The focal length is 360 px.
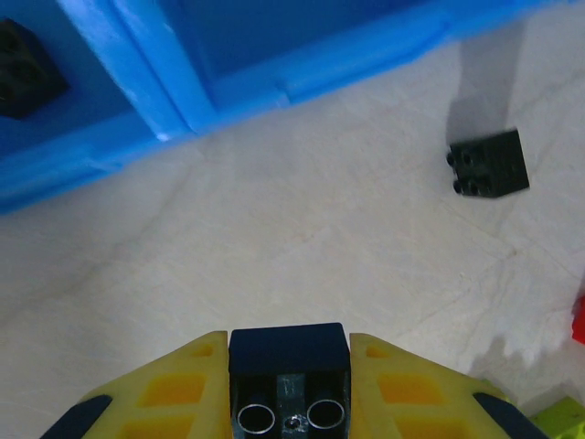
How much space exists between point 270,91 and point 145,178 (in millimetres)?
94

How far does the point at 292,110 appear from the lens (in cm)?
19.8

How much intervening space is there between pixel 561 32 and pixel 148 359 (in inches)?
11.95

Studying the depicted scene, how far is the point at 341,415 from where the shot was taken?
0.078m

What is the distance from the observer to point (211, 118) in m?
0.142

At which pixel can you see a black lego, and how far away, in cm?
(289,366), 8.0 cm

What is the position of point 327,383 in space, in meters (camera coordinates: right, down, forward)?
(0.009, 0.036, 0.079)

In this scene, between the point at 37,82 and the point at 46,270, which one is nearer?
the point at 37,82

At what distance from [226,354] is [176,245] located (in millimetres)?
134

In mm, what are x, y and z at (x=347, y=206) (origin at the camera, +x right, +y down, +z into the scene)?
(35, -8, 206)

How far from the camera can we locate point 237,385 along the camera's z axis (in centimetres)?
7.5

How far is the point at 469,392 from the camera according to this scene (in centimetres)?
6.2

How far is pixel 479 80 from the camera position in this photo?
203 millimetres

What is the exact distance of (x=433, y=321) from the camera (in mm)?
218

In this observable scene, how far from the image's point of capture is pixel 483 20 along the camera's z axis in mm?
147

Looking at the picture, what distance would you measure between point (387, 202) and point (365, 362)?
14.5 cm

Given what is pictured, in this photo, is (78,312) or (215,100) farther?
(78,312)

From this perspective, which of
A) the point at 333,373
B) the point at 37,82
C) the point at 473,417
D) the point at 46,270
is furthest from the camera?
the point at 46,270
